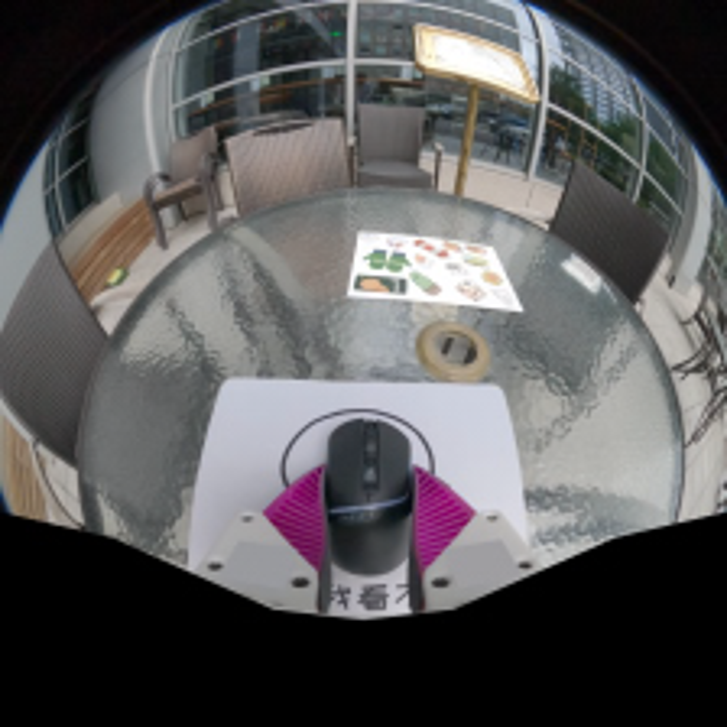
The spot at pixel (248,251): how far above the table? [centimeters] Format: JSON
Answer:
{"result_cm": 0.0}
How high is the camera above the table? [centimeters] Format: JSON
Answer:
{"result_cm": 21.9}
